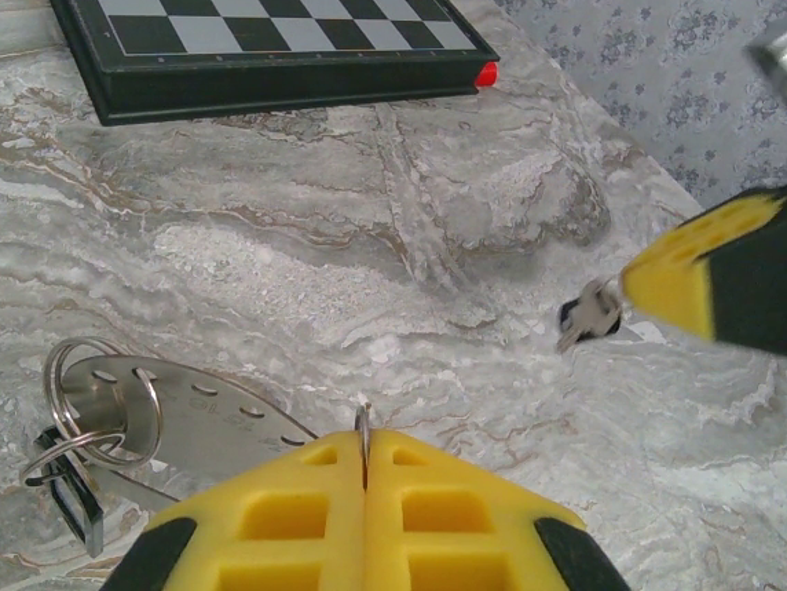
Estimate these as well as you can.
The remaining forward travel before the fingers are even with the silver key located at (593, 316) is 16cm.
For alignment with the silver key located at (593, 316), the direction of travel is right.
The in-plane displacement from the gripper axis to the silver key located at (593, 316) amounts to 11cm right and 6cm down.
